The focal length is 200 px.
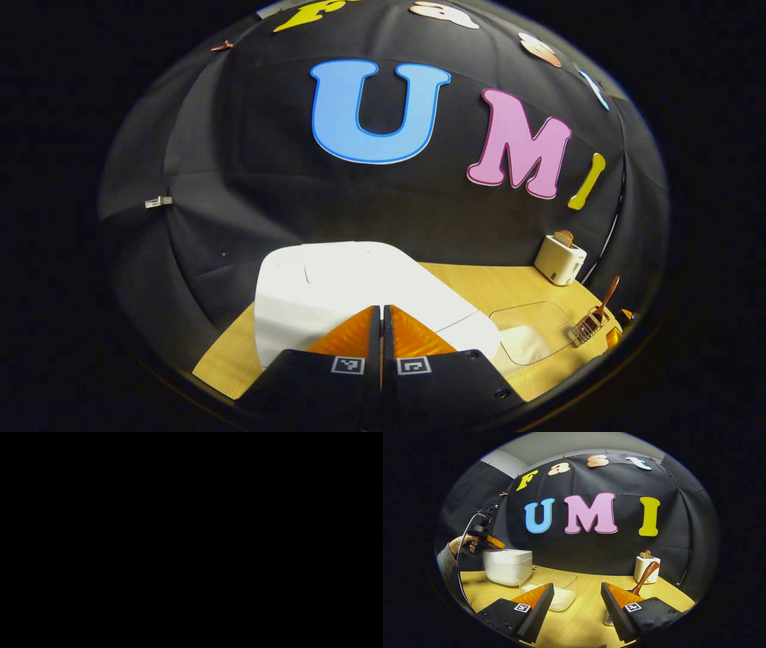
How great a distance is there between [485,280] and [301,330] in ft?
1.948

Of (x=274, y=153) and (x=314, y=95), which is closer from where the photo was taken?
(x=314, y=95)

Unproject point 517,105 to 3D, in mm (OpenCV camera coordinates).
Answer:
(340, -332, 309)

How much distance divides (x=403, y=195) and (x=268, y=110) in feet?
1.453

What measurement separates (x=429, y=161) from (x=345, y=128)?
212mm

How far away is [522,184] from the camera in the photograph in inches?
16.99

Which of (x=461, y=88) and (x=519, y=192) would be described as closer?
(x=461, y=88)

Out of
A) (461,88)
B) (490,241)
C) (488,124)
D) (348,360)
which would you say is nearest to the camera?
(348,360)

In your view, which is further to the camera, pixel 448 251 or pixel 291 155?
pixel 448 251

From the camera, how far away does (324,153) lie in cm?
41.0

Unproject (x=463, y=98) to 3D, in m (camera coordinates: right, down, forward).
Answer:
(0.186, -0.316, 0.328)

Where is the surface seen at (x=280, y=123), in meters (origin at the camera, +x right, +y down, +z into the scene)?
(-0.253, -0.272, 0.369)

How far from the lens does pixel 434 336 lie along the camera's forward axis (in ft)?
0.298

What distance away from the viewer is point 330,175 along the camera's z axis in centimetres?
44.1

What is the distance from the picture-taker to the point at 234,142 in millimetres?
383

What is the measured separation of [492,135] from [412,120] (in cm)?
19.9

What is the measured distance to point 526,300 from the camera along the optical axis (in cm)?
42.6

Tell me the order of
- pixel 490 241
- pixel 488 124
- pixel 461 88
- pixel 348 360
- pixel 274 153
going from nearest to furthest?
pixel 348 360
pixel 461 88
pixel 488 124
pixel 274 153
pixel 490 241

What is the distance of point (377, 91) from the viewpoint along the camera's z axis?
13.02 inches

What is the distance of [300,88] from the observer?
1.057ft

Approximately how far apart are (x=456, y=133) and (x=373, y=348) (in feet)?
1.510

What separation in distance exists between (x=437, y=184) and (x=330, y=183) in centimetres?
26.5

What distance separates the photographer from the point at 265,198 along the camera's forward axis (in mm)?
479
